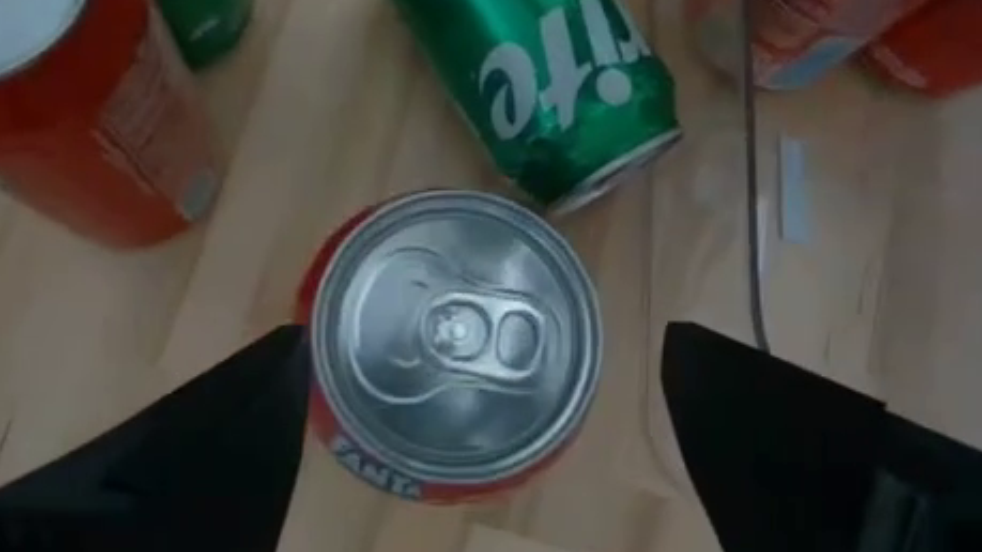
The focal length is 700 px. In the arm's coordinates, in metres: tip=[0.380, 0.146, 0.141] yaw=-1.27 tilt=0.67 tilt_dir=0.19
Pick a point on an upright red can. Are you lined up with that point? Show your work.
Upright red can: at (450, 349)
Spot straight below the gripper: (465, 371)
Offset right in the picture ≈ -0.003 m
Offset up in the picture ≈ 0.004 m
Picture right, in the arm's axes = (cos(yaw), sin(yaw)) = (cos(-1.27), sin(-1.27)) = (0.296, -0.955)
Picture up, in the arm's axes = (-sin(yaw), cos(yaw)) = (0.955, 0.296)
Move = offset right × picture right + offset up × picture up = -0.003 × (0.296, -0.955) + 0.004 × (0.955, 0.296) = (0.003, 0.004) m
New position = tip + move = (0.380, 0.146) + (0.003, 0.004) = (0.383, 0.150) m
Distance to move = √(0.003² + 0.004²) = 0.005 m
Lined up (within 0.02 m)? 0.005 < 0.02, so yes
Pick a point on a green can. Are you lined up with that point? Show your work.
Green can: at (529, 28)
Spot straight below the gripper: (465, 371)
Offset right in the picture ≈ 0.030 m
Offset up in the picture ≈ 0.110 m
Picture right, in the arm's axes = (cos(yaw), sin(yaw)) = (cos(-1.27), sin(-1.27)) = (0.296, -0.955)
Picture up, in the arm's axes = (-sin(yaw), cos(yaw)) = (0.955, 0.296)
Move = offset right × picture right + offset up × picture up = 0.030 × (0.296, -0.955) + 0.110 × (0.955, 0.296) = (0.114, 0.004) m
New position = tip + move = (0.380, 0.146) + (0.114, 0.004) = (0.494, 0.150) m
Distance to move = √(0.114² + 0.004²) = 0.114 m
Lined up (within 0.02 m)? 0.114 ≥ 0.02, so no
